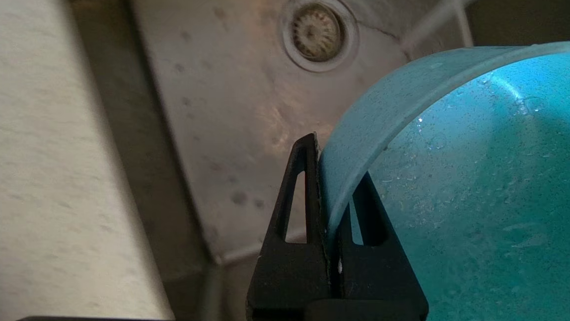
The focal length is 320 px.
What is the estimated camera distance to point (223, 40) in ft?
1.420

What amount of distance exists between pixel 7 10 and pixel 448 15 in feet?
1.758

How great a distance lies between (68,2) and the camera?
0.219 metres

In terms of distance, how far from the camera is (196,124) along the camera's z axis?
1.409 ft

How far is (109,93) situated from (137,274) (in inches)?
5.39

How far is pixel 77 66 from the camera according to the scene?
8.07 inches

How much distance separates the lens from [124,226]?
0.698 ft

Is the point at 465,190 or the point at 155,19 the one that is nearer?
the point at 465,190

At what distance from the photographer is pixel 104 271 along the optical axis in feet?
0.708

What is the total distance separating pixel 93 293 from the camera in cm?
21.6

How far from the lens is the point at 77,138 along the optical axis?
20.3cm

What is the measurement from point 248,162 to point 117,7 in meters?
0.242

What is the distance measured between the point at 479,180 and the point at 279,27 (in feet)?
1.172

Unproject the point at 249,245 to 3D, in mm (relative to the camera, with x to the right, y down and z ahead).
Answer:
(-49, 118, 448)

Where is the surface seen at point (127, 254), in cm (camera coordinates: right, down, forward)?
(-10.5, 6.3, 21.7)

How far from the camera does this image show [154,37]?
41.2cm

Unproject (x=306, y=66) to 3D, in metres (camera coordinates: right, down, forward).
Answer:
(0.031, -0.133, 0.458)

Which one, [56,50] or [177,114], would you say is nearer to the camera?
[56,50]

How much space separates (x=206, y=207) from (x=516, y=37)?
0.487m

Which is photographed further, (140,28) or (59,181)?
(140,28)

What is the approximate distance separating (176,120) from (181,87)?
4.5cm
